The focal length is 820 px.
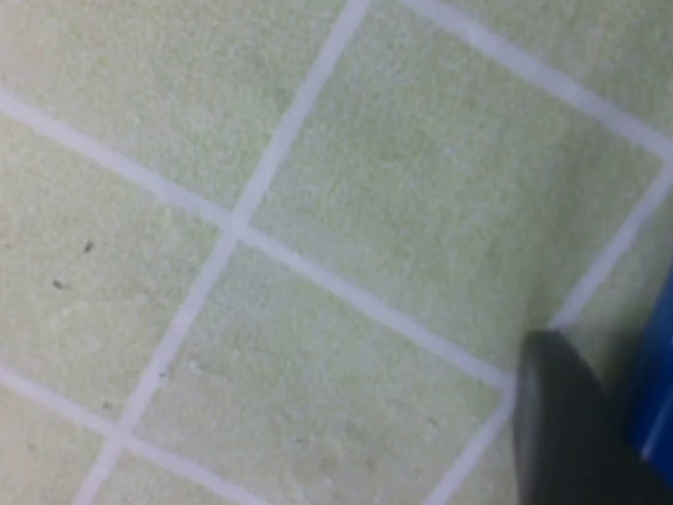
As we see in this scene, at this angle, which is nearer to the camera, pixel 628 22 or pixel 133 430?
pixel 628 22

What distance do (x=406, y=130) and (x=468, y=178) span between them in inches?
0.45

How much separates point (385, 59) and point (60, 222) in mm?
54

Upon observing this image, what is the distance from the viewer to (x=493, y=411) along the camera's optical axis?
0.129 meters

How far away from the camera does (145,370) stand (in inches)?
5.16

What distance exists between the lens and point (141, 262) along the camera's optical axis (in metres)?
0.126

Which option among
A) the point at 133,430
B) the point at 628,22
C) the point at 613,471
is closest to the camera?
the point at 613,471

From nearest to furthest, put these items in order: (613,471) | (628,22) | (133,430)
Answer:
(613,471), (628,22), (133,430)

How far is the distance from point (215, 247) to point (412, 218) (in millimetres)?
30

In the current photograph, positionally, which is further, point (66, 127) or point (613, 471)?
point (66, 127)

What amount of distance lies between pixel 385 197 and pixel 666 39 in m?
0.044

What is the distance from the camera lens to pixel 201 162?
12.1cm

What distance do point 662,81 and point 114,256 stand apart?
0.083 meters

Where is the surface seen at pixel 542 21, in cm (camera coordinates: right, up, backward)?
(2.8, 3.2, -11.2)

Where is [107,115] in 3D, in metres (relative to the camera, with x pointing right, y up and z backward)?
(-0.033, 0.020, -0.119)

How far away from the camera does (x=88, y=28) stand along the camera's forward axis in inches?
4.55

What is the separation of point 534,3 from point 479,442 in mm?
67

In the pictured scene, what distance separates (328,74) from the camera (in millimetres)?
116

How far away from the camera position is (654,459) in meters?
0.081

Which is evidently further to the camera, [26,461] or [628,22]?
[26,461]

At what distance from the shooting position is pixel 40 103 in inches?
4.69

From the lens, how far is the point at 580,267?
12.2 centimetres

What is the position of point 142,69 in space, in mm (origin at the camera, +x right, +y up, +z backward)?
(-27, 26, -117)
